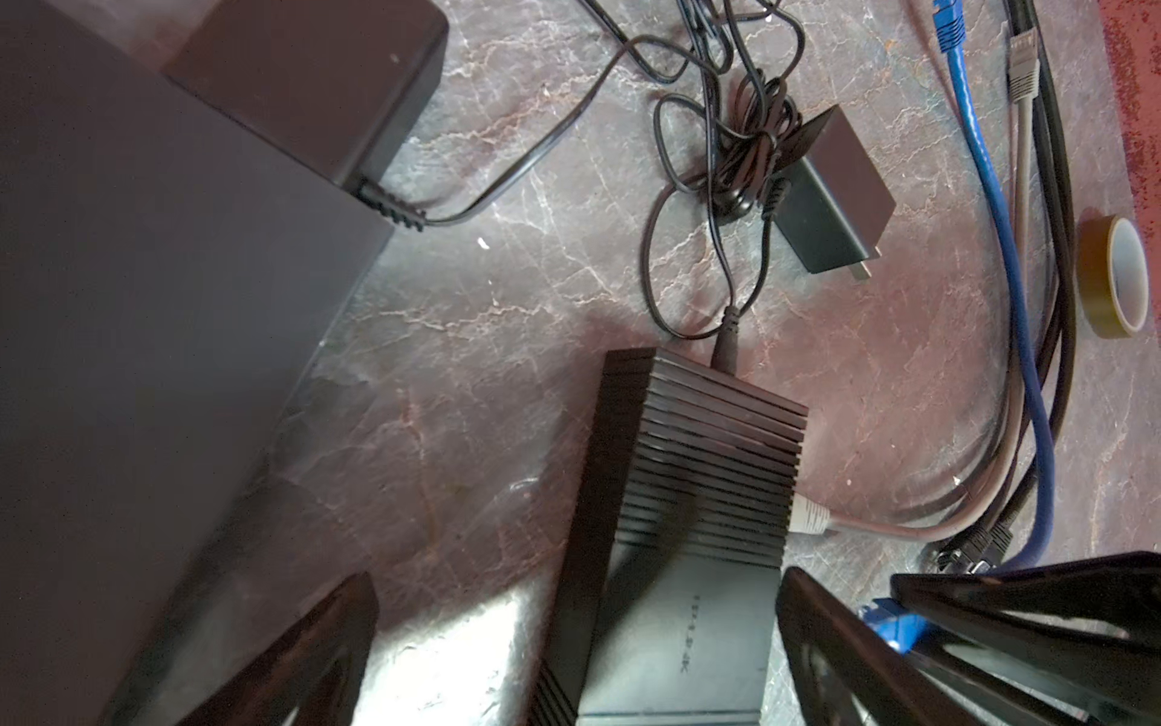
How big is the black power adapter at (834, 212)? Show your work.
Actual size: about 5.0 cm
Edges: (797, 147), (863, 261)
Size in pixels = sqrt((863 - 797)^2 + (261 - 147)^2) = 132 px
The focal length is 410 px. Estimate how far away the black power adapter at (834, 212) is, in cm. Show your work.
Distance from the camera = focal length * actual size / size in pixels = 410 * 5.0 / 132 = 15.5 cm
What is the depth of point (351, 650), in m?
0.085
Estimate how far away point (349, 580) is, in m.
0.088
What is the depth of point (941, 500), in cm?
22.2
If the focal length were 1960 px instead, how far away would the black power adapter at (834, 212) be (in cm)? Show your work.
Distance from the camera = focal length * actual size / size in pixels = 1960 * 5.0 / 132 = 74.2 cm
